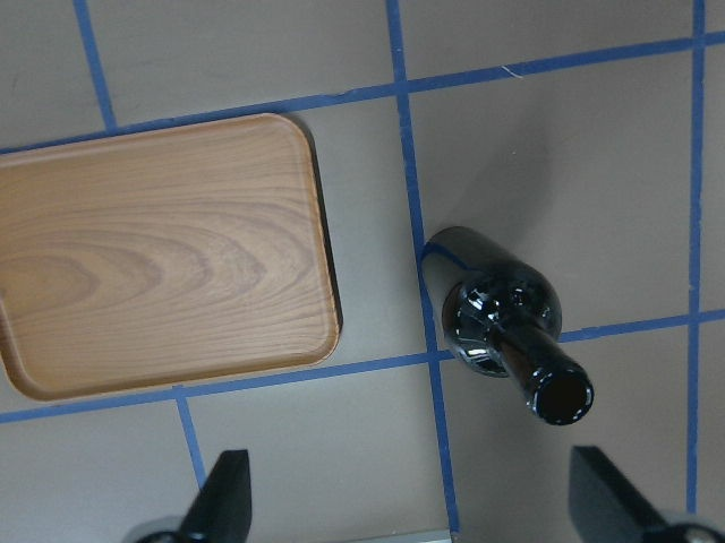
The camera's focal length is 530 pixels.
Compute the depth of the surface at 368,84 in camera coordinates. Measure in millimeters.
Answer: 430 millimeters
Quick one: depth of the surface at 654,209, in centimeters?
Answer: 45.8 centimeters
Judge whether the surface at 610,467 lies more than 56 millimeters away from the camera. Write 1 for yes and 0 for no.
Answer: 1
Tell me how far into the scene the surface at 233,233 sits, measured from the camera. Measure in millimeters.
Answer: 458 millimeters
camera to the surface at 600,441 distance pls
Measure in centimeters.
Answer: 51.5 centimeters
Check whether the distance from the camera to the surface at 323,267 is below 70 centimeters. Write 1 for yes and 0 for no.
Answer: 1
